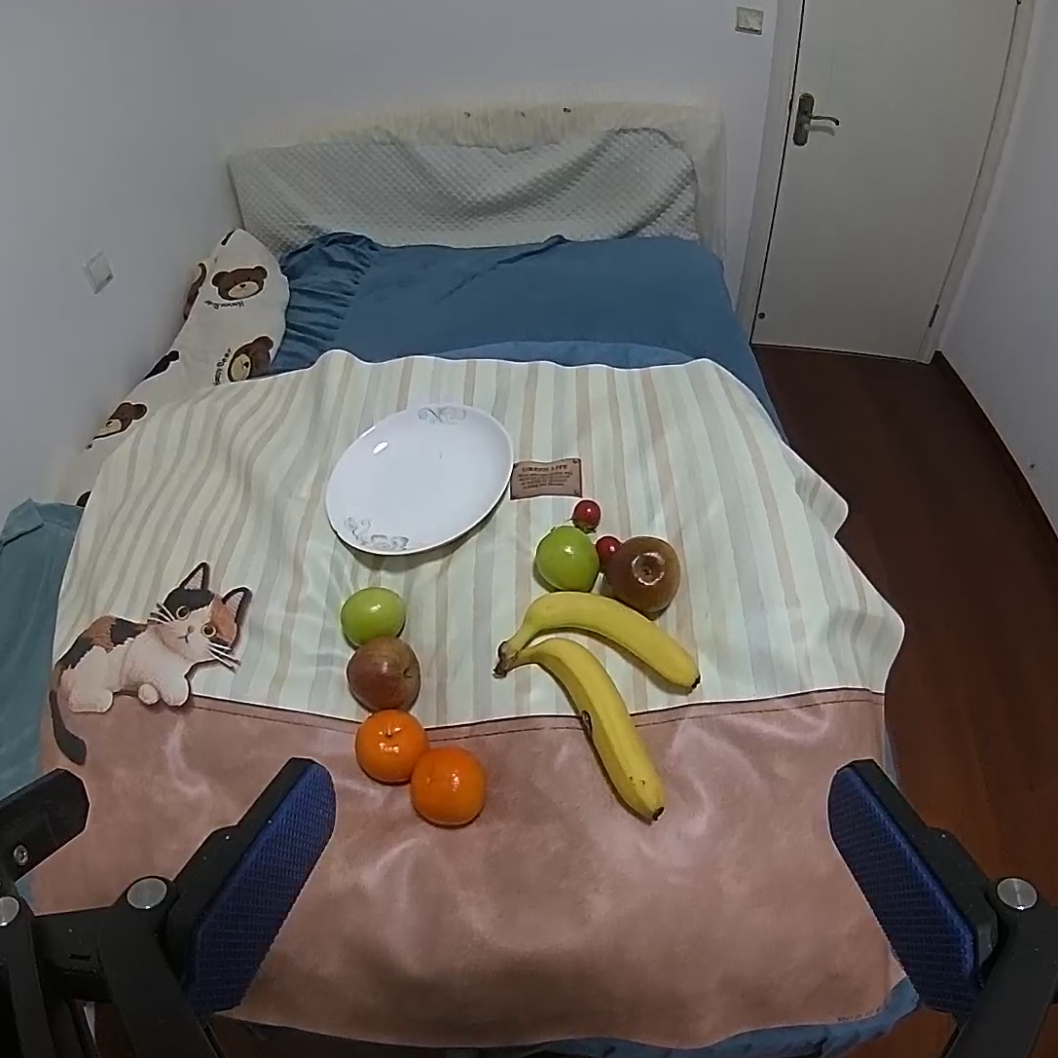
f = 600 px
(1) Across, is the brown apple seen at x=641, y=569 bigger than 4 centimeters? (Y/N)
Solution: Y
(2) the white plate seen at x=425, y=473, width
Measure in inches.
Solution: about 8 inches
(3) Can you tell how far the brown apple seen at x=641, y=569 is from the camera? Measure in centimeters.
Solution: about 50 centimeters
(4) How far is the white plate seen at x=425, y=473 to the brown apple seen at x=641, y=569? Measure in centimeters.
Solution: about 28 centimeters
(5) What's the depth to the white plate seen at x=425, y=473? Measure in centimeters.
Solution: about 63 centimeters
